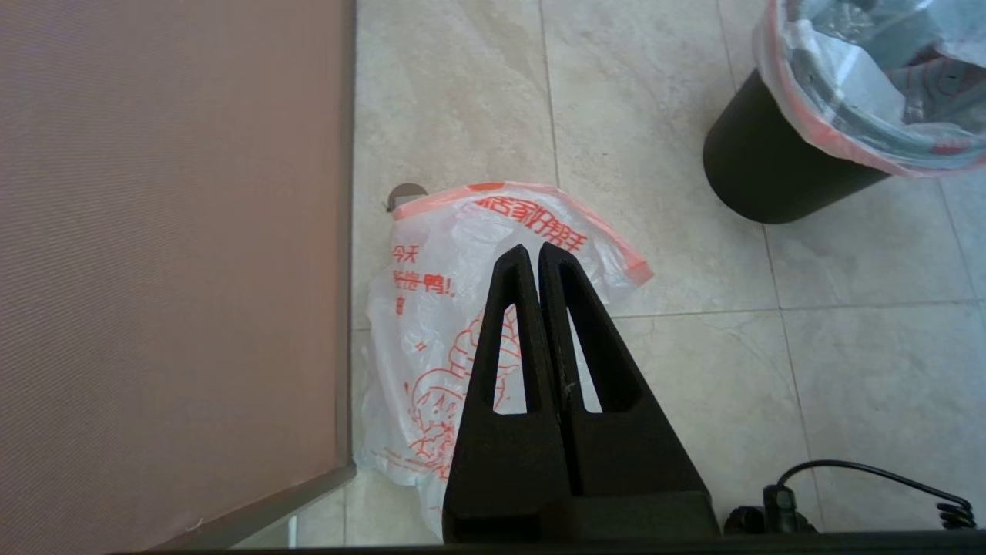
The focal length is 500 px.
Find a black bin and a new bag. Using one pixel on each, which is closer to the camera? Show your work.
Black bin: pixel (771, 170), depth ≈ 65.4 cm
New bag: pixel (440, 307), depth ≈ 48.4 cm
Comparison: 48.4 < 65.4
Closer: new bag
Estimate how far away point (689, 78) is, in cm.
81.1
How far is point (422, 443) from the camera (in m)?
0.472
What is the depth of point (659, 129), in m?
0.783
